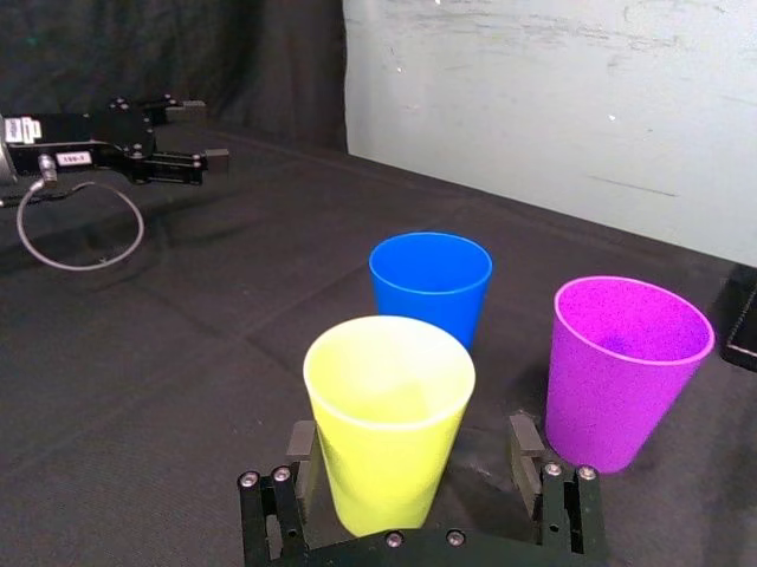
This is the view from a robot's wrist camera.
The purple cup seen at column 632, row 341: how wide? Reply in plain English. The purple cup seen at column 632, row 341: about 0.057 meters.
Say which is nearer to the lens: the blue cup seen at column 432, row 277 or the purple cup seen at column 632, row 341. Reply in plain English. The purple cup is nearer.
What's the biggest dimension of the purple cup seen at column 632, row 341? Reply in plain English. Roughly 0.091 meters at its longest.
